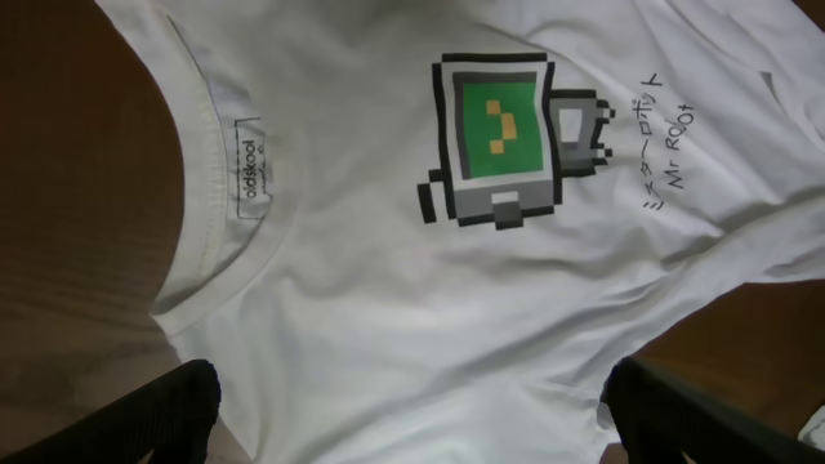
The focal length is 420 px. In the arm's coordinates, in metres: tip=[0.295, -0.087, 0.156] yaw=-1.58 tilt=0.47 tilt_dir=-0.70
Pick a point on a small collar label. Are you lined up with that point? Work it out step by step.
Small collar label: at (252, 163)
Going straight down, the gripper lands at: (327, 263)
Gap right in the picture ≈ -0.043 m
Gap up in the picture ≈ 0.059 m
Picture right, in the arm's axes = (cos(yaw), sin(yaw)) = (cos(-1.58), sin(-1.58)) = (-0.009, -1.000)
Picture up, in the arm's axes = (-sin(yaw), cos(yaw)) = (1.000, -0.009)
Move = gap right × picture right + gap up × picture up = -0.043 × (-0.009, -1.000) + 0.059 × (1.000, -0.009) = (0.059, 0.042) m
Goal = tip + move = (0.295, -0.087) + (0.059, 0.042) = (0.354, -0.045) m
Length of the move = √(0.059² + 0.042²) = 0.072 m
Lined up (within 0.02 m)? 0.072 ≥ 0.02, so no
